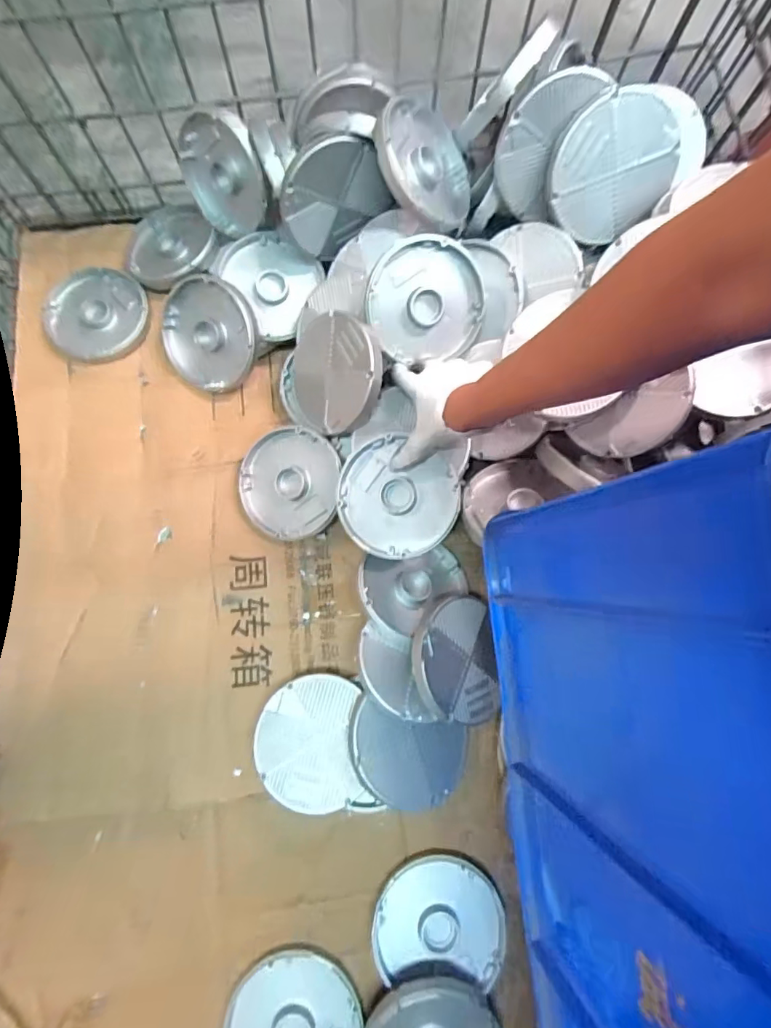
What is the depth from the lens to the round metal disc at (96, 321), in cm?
68.2
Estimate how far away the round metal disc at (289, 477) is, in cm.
62.7
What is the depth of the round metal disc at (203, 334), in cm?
64.3
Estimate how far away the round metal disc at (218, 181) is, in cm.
63.0
